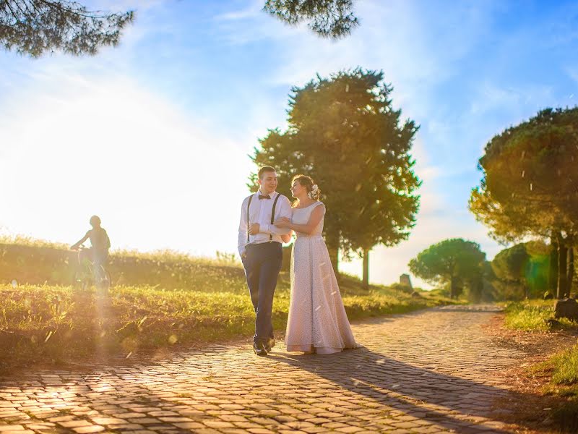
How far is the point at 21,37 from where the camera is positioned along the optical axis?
10.2m

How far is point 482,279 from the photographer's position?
67.4 m

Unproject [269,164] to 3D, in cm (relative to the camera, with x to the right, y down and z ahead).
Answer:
(-104, -272, 2789)

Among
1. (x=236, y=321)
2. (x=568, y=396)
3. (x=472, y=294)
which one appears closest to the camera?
(x=568, y=396)

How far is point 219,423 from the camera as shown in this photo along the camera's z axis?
3770mm

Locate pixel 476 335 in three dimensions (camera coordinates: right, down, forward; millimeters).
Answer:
(3910, 2465, 11280)

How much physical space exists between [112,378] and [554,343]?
753 cm

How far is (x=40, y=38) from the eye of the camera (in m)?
10.3

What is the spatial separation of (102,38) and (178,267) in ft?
43.6

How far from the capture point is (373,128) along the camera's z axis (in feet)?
93.6

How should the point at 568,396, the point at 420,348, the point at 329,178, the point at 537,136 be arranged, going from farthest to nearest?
the point at 329,178, the point at 537,136, the point at 420,348, the point at 568,396

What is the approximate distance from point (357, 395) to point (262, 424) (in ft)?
4.42

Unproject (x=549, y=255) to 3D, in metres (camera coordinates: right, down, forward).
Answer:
(16.94, 2.51, 35.27)

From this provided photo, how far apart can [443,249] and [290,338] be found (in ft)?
205

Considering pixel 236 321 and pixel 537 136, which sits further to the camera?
pixel 537 136

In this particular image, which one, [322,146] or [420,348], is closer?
[420,348]

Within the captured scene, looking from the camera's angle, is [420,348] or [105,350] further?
[420,348]

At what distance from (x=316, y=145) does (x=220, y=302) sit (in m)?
16.4

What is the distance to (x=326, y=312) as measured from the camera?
7689mm

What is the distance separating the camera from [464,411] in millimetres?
4386

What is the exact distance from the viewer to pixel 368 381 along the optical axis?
555 cm

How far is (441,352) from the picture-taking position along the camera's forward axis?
26.8 feet

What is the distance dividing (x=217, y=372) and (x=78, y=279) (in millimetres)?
9149
